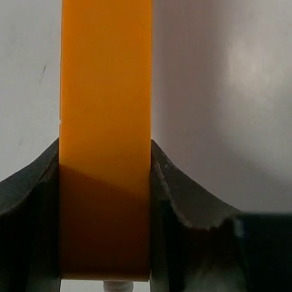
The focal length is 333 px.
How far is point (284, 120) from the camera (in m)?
0.159
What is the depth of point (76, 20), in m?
0.111
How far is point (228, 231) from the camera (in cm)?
4.0
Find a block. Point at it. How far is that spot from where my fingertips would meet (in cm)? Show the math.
Where the fingertips would meet: at (110, 145), depth ≈ 14.9 cm
Block: at (106, 70), depth ≈ 11.0 cm
Ahead = object depth - fingertip depth = 11.0 - 14.9 = -3.9 cm
Right of the fingertips ≈ 0.0 cm
Down from the fingertips ≈ -2.9 cm
Straight-line distance = √(ahead² + right² + down²) = √((-3.9)² + 0.0² + (-2.9)²) = 4.9 cm
